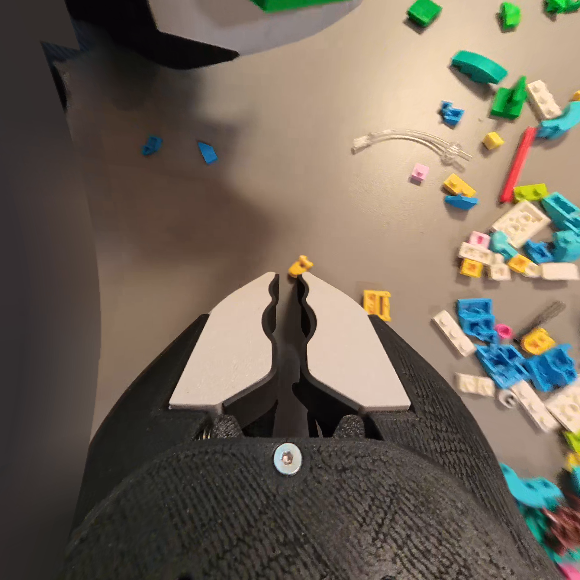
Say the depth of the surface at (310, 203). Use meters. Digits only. 0.15
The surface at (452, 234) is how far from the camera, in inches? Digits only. 6
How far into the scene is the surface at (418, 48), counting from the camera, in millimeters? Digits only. 159
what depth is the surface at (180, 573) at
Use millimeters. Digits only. 36
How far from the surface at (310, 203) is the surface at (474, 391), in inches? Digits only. 5
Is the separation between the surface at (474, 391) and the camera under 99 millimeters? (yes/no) no
